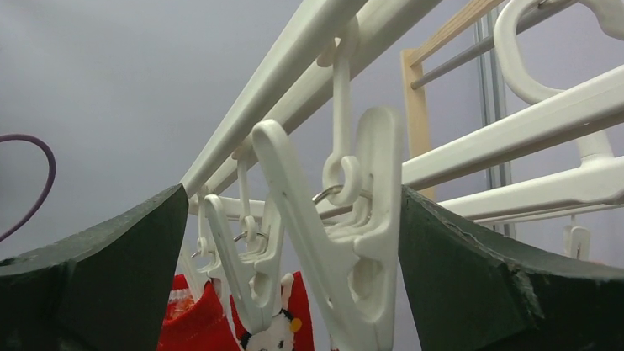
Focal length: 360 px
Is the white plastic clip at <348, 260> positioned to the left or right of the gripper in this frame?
right

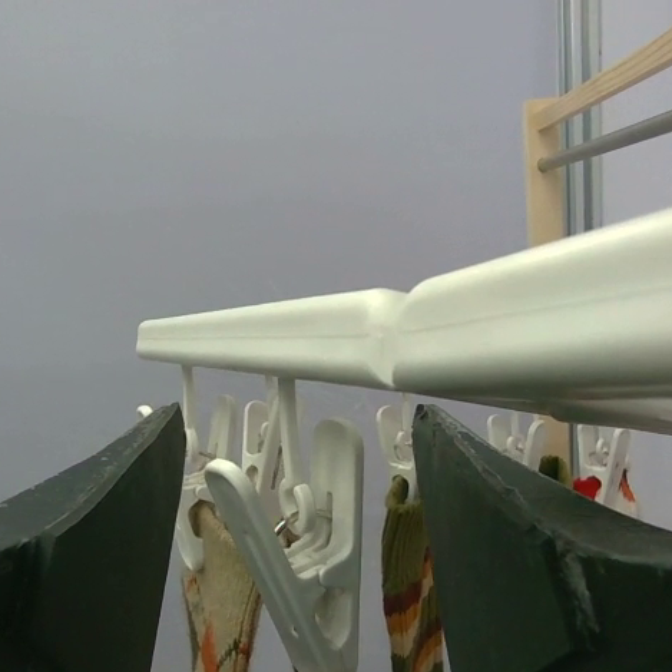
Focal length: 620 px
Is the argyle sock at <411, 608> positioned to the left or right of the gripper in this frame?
right

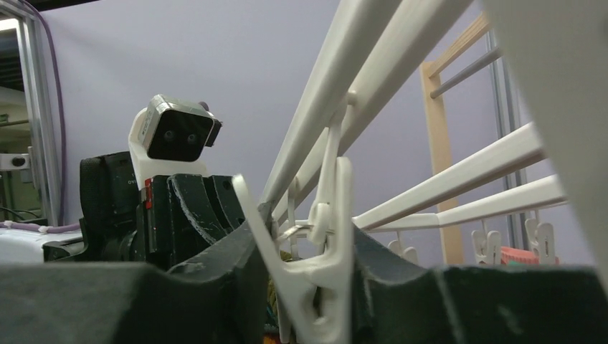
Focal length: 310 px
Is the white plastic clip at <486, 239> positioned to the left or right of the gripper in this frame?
right

